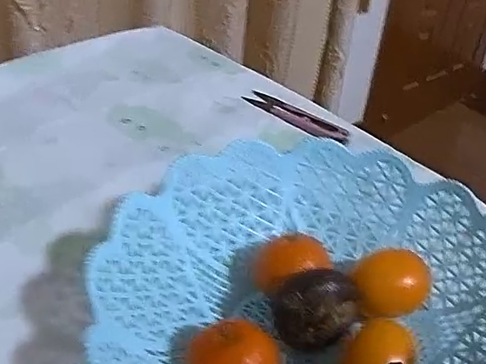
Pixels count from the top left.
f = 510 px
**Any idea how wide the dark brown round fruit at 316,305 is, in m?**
0.039 metres

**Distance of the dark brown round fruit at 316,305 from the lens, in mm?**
219 millimetres

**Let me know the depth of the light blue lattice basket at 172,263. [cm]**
24.6 centimetres

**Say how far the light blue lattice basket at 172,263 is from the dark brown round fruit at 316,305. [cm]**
7.2 centimetres

